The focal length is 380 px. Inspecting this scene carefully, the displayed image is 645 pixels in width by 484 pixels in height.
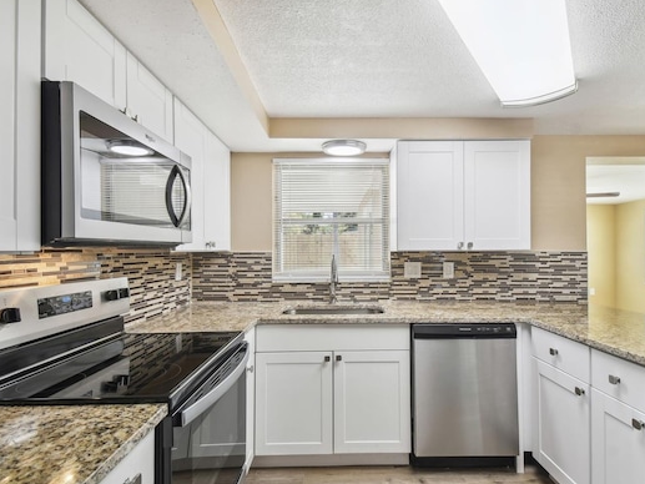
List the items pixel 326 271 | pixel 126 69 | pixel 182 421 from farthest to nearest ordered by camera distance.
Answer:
1. pixel 326 271
2. pixel 126 69
3. pixel 182 421

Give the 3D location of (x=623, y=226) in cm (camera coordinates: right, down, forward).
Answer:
(528, -27, 650)

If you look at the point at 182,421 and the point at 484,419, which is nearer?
the point at 182,421

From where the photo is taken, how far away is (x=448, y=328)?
218 centimetres

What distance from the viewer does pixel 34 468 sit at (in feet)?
2.23

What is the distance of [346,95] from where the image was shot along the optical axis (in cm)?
226

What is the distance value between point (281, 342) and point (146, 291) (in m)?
0.82

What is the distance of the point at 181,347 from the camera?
1.58 metres

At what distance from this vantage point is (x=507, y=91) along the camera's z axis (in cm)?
213

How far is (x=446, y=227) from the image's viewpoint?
8.54ft

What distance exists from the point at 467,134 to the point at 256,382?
2.11m

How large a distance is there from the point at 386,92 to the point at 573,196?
5.69 ft

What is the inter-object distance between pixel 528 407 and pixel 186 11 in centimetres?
252

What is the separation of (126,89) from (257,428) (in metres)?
1.84

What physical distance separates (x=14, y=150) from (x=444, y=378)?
6.98ft

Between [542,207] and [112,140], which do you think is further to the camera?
[542,207]

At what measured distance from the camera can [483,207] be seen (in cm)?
259

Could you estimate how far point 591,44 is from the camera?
5.45ft

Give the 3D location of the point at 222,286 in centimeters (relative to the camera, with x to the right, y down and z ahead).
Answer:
(-76, 34, 297)

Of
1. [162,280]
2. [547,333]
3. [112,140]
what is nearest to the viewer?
[112,140]

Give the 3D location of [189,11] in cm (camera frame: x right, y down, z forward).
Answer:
(-43, -74, 127)

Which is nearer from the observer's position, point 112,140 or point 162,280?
point 112,140

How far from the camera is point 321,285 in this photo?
2.96 metres
